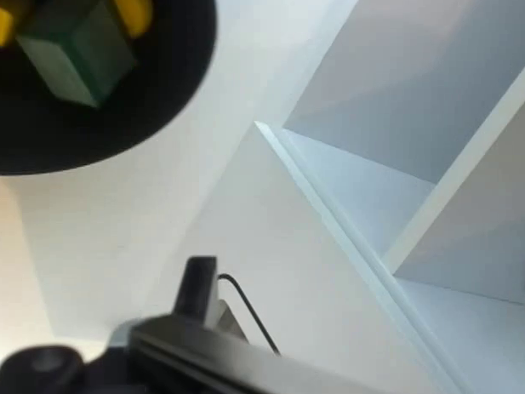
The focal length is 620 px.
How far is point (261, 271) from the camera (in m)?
0.30
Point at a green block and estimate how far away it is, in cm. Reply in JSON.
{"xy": [72, 38], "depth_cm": 27.0}
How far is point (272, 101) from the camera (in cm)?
40.2
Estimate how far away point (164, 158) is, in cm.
39.8
